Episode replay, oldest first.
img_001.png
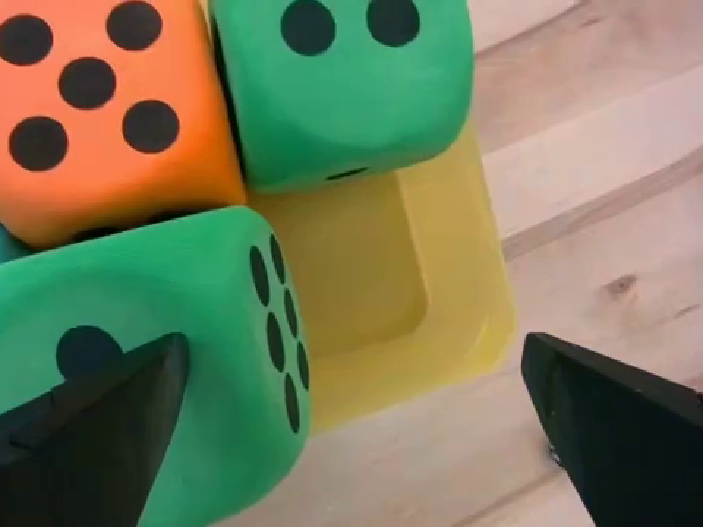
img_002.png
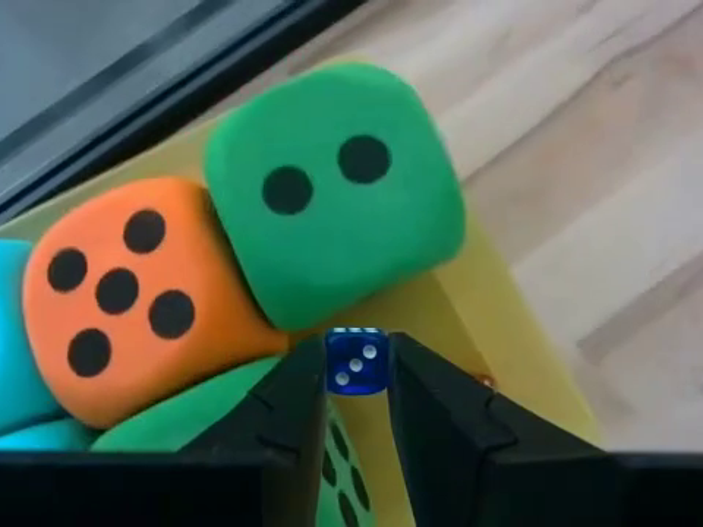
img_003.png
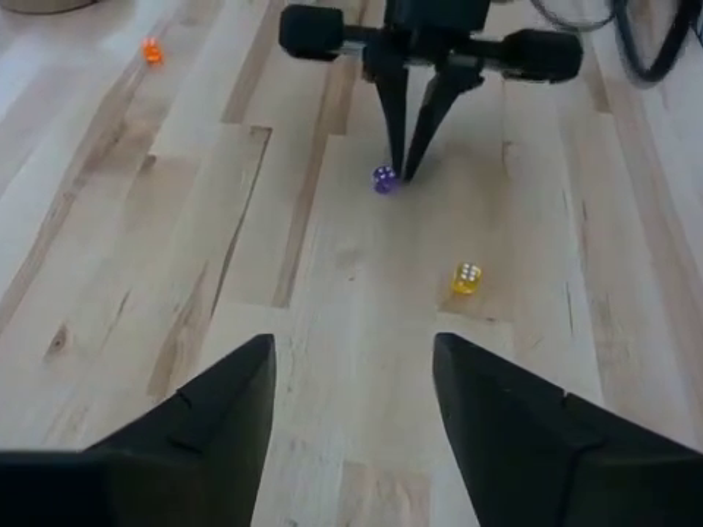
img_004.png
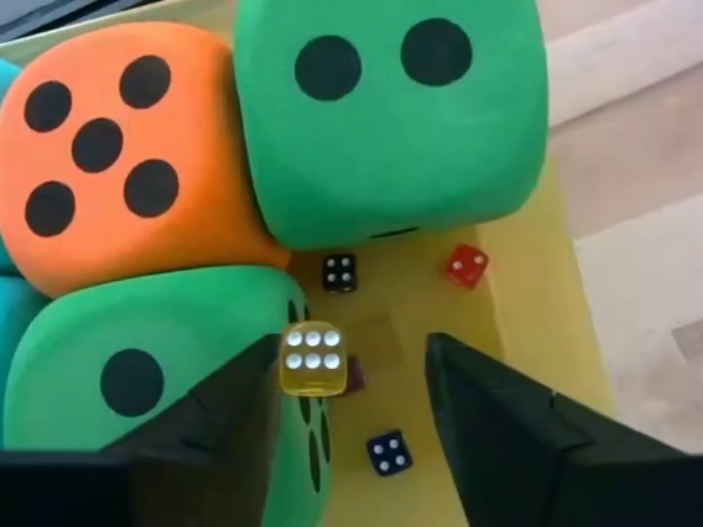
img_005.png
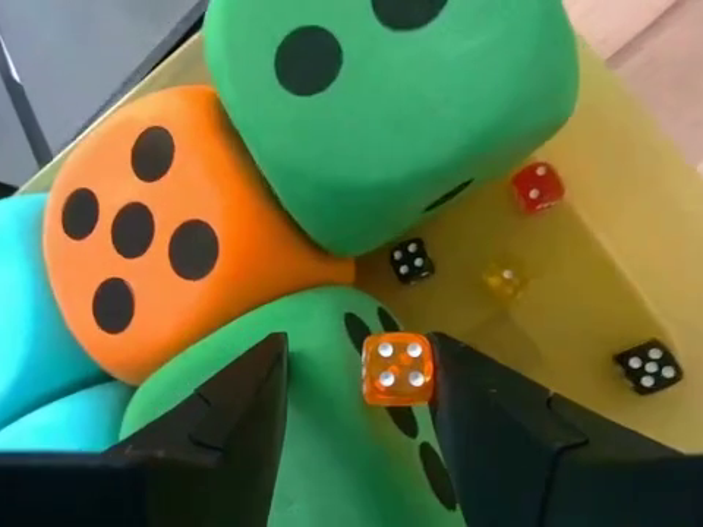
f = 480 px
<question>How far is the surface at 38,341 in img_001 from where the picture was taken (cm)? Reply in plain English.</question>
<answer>Looks like 11.8 centimeters.</answer>
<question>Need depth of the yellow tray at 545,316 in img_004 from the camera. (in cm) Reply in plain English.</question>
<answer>About 19.2 centimeters.</answer>
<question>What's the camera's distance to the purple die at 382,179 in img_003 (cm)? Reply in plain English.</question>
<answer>Maybe 33.6 centimeters.</answer>
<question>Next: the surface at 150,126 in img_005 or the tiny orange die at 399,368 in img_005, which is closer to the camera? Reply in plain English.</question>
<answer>the tiny orange die at 399,368 in img_005</answer>
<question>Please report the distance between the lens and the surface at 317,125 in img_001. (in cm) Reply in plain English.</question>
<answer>The surface at 317,125 in img_001 sits about 14.6 centimeters away.</answer>
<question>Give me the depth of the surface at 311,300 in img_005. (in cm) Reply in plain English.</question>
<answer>Roughly 11.5 centimeters from the viewpoint.</answer>
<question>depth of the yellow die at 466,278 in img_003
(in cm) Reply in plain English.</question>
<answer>28.7 centimeters from the camera.</answer>
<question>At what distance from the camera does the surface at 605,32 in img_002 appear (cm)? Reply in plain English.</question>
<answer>Depth: 27.0 centimeters.</answer>
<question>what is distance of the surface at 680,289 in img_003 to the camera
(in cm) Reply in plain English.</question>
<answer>Its depth is about 30.6 centimeters.</answer>
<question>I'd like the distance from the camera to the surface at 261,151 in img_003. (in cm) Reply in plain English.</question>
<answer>Around 35.4 centimeters.</answer>
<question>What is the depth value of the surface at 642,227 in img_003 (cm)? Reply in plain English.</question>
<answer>33.3 centimeters, roughly.</answer>
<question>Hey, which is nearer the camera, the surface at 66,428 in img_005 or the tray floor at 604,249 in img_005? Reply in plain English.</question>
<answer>Closer: the surface at 66,428 in img_005</answer>
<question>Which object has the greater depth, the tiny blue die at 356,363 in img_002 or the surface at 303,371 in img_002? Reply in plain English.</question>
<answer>The tiny blue die at 356,363 in img_002 sits farther back.</answer>
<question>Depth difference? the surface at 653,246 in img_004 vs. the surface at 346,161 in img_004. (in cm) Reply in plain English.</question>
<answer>Approximately 7.4 centimeters.</answer>
